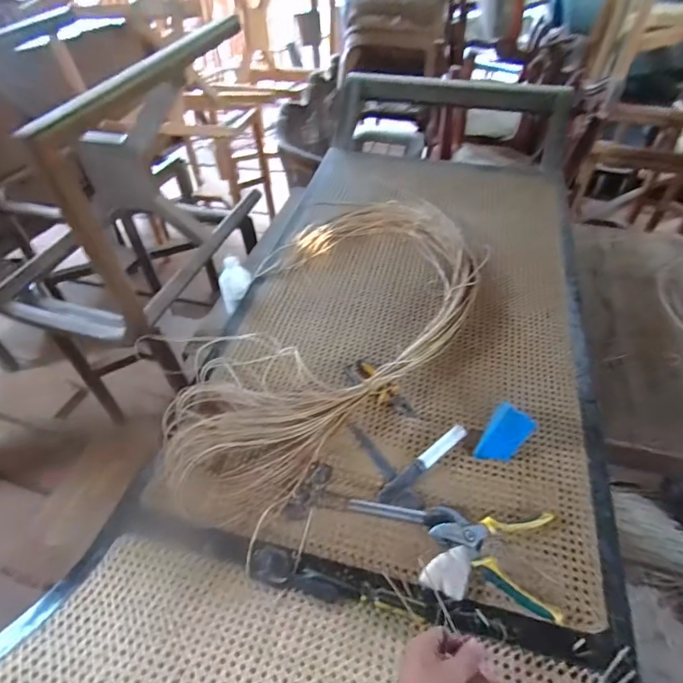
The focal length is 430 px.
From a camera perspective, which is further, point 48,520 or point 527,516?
point 48,520

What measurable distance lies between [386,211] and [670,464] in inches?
33.23

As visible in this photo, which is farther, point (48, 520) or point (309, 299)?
point (48, 520)

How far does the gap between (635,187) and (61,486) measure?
9.821 ft

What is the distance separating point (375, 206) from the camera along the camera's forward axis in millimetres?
1160

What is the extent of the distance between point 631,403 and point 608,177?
2.08 metres

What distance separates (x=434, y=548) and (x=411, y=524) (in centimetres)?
4.5

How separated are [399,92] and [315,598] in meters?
1.70

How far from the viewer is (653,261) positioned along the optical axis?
1097 millimetres

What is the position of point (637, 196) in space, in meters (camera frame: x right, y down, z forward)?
(1.414, -0.694, 2.053)

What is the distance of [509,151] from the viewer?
1.88 meters

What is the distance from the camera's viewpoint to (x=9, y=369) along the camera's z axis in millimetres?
1821

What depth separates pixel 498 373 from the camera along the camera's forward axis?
815 millimetres

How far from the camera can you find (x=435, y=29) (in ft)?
7.16

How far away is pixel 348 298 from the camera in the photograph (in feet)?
3.19

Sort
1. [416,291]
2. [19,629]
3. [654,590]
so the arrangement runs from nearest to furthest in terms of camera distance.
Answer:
1. [19,629]
2. [416,291]
3. [654,590]

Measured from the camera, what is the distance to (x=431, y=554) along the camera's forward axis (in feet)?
2.02

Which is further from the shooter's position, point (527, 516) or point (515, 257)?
point (515, 257)

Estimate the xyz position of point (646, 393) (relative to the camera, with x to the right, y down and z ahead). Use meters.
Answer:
(0.624, 0.107, 0.880)

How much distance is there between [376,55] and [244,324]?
206.4cm

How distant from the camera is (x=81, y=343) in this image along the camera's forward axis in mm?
1435

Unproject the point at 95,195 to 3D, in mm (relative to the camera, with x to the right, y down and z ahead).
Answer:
(-655, -390, 1145)

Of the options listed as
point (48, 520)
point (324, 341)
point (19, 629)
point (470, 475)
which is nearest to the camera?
point (19, 629)
